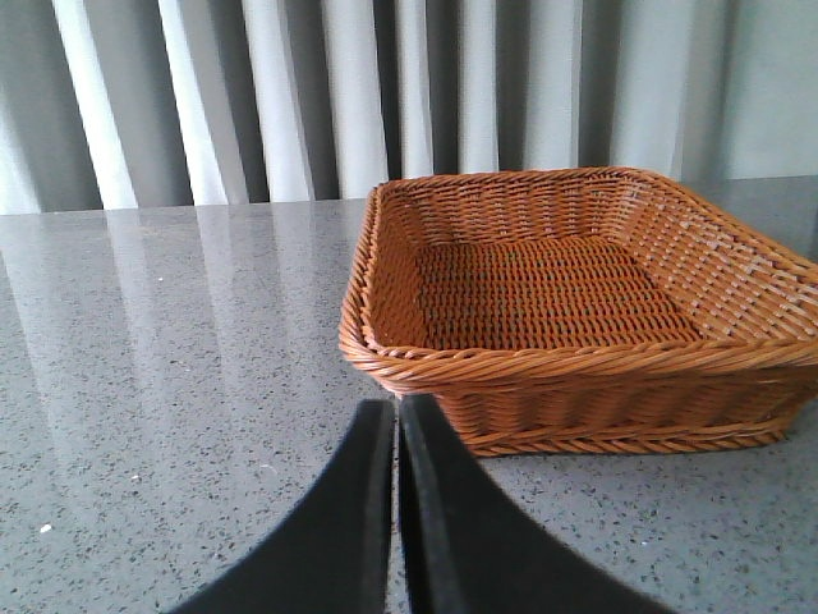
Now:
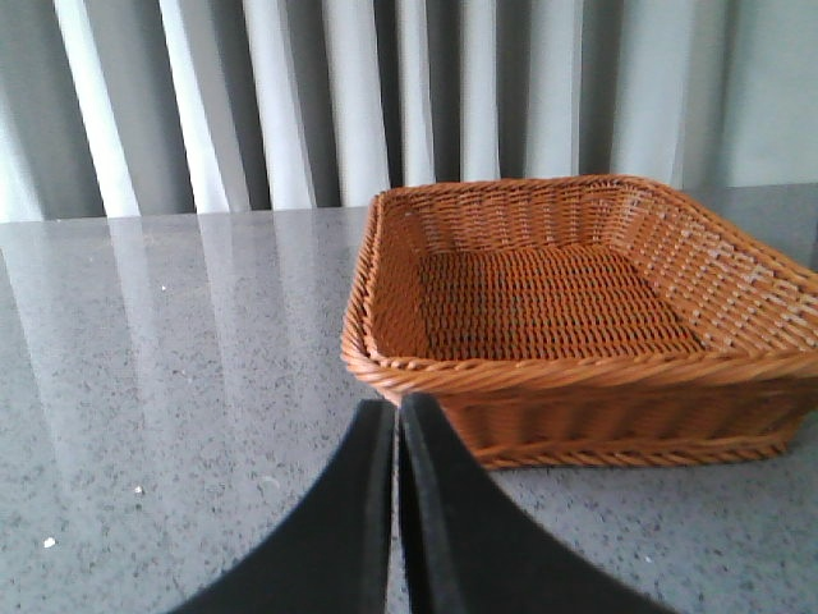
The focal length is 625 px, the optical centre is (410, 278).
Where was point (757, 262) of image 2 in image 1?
[756, 253]
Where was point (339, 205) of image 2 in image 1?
[337, 197]
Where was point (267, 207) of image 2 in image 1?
[266, 200]
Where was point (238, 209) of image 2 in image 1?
[236, 201]
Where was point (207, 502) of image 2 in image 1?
[204, 488]
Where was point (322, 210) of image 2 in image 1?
[321, 202]
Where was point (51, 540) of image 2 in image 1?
[48, 526]
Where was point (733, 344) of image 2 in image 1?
[731, 334]
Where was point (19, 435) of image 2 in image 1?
[16, 424]
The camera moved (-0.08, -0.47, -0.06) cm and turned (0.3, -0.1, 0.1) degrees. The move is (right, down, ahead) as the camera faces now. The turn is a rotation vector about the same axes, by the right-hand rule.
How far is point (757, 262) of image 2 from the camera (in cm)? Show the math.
Match in image 1: (756, 253)
Lens distortion: small
Without the rotation = (756, 253) rotated by (-0.3, 0.1, -0.1) degrees = (757, 256)
Disparity in y = 256 - 262 = -6 px, too small to triangulate
Depth by eye ≈ 36.3 cm
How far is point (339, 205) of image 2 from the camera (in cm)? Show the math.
Match in image 1: (337, 197)
Lens distortion: small
Without the rotation = (337, 197) rotated by (-0.3, 0.1, -0.1) degrees = (338, 200)
Disparity in y = 200 - 205 = -5 px, too small to triangulate
Depth by eye ≈ 80.5 cm
